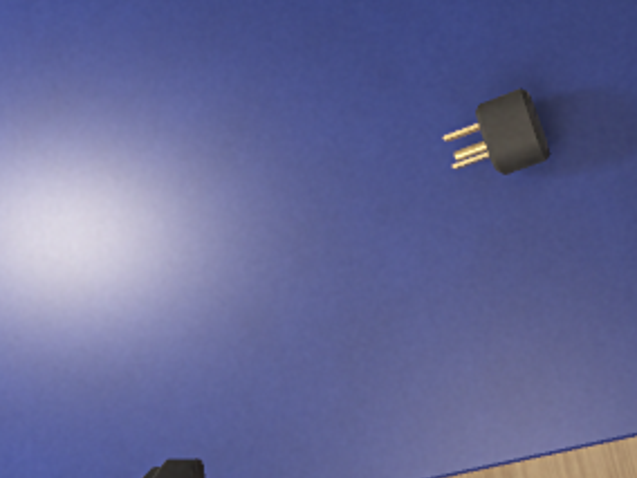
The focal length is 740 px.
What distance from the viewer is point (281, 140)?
365 millimetres

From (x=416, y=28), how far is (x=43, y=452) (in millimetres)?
287

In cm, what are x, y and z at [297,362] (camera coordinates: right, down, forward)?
(-0.8, 5.8, 35.9)

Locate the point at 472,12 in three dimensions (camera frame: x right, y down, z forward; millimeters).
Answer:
(69, -102, 328)

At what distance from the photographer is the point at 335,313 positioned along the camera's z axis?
35.2 cm

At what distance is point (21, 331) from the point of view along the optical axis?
0.42 meters

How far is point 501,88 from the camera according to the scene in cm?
32.1

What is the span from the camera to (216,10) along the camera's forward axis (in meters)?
0.38

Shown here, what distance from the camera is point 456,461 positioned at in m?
0.33

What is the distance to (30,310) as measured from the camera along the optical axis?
1.386 ft

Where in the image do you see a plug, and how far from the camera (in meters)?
(505, 135), 0.292 meters

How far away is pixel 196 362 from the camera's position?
38.1cm
